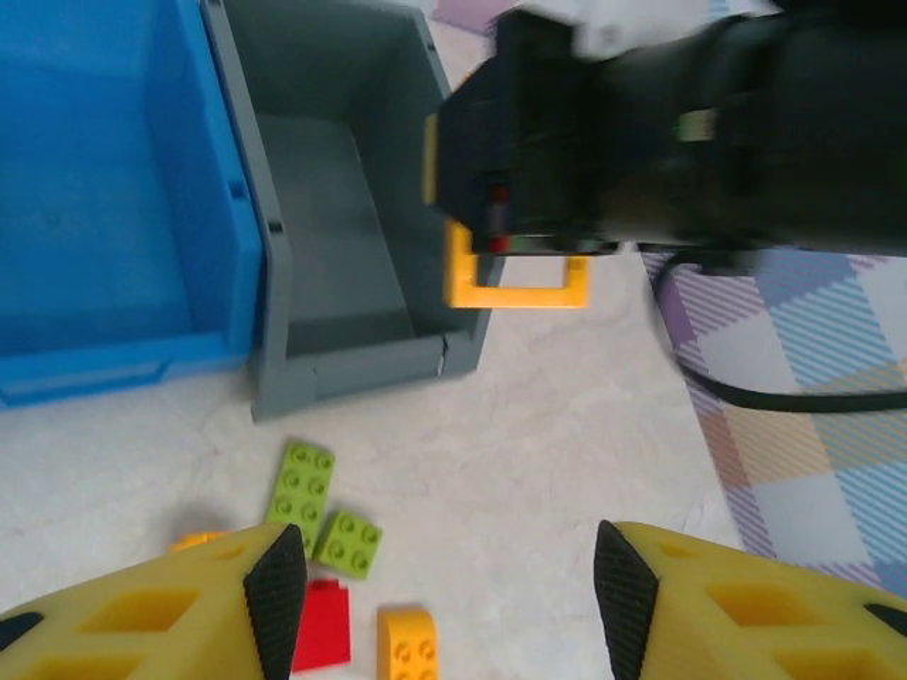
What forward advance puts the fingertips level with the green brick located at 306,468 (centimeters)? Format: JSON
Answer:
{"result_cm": 20.5}
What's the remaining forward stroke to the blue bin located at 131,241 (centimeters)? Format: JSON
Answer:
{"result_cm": 26.4}
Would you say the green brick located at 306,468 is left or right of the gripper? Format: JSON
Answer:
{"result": "left"}
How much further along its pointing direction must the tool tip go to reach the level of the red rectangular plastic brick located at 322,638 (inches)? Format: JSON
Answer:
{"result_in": 5.0}
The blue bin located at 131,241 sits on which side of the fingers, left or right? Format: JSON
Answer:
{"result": "left"}
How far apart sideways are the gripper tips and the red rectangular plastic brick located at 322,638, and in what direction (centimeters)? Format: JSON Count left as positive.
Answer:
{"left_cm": 6.6}
